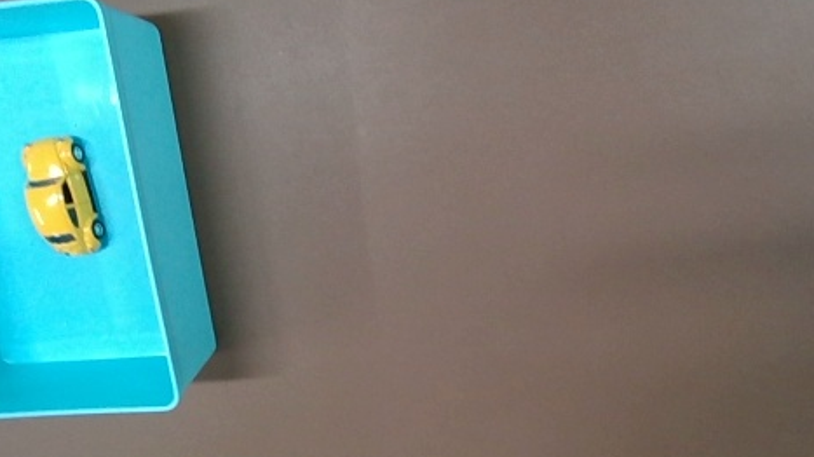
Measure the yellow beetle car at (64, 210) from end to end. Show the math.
True size ≈ 10.2 cm
Edges: (45, 140), (76, 255)
Apparent size = sqrt((76 - 45)^2 + (255 - 140)^2) = 119 px
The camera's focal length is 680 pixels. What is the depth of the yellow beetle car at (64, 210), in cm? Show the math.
Depth = focal length * true size / apparent size = 680 * 10.2 / 119 = 58.3 cm
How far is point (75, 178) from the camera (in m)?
0.587
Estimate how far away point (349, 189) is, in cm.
59.6
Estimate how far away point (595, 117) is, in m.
0.568
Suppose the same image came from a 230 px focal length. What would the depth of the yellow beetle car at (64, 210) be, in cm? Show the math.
Depth = focal length * true size / apparent size = 230 * 10.2 / 119 = 19.7 cm
